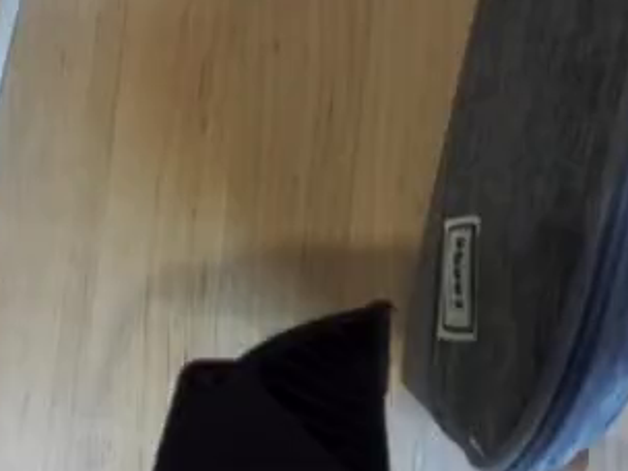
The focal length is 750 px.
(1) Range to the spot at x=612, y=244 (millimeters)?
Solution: About 192 mm
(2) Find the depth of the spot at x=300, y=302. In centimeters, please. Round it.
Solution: About 28 cm
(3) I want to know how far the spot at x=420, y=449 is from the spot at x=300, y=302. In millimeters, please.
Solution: About 69 mm
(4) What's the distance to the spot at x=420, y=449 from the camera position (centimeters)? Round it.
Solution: About 26 cm
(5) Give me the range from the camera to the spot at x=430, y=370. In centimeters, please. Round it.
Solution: About 25 cm
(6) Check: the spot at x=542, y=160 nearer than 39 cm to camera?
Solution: Yep
